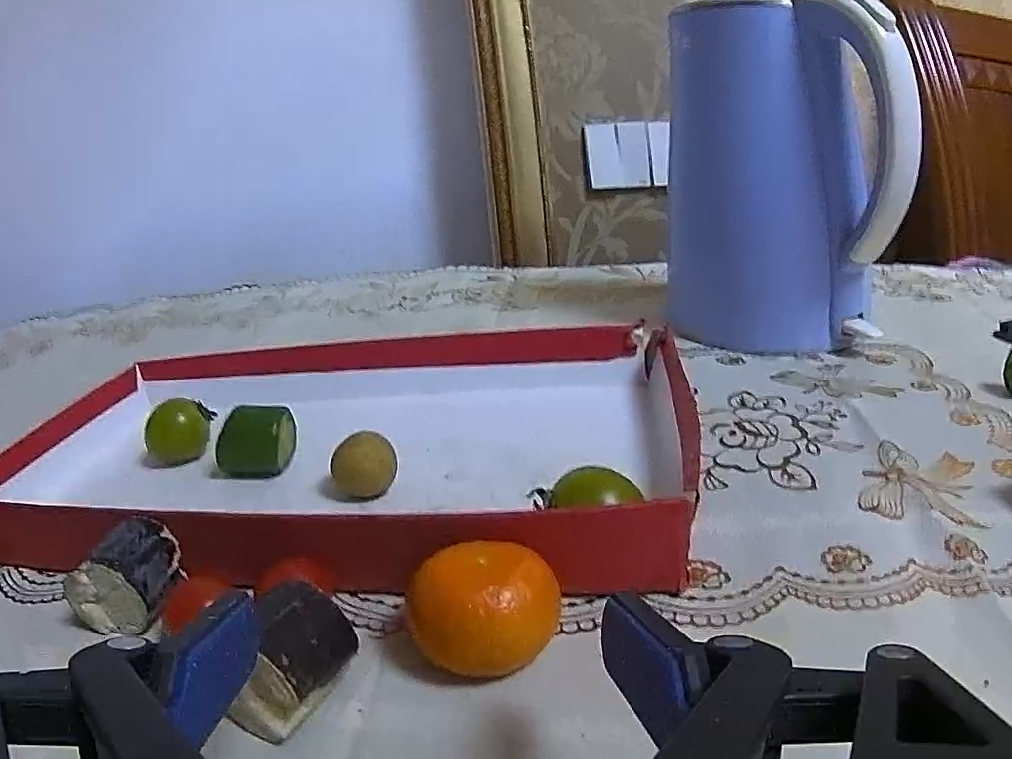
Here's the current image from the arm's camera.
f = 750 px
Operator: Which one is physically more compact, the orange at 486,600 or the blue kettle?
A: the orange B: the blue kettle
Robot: A
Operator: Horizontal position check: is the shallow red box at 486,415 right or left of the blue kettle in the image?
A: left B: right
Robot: A
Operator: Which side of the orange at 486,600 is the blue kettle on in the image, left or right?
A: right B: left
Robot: A
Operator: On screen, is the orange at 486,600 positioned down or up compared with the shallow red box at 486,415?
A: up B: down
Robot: B
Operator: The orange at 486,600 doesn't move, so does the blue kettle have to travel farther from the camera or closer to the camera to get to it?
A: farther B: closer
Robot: B
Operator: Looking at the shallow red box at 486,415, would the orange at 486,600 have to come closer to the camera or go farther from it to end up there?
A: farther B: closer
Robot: A
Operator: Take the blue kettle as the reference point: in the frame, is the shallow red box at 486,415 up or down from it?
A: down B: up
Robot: A
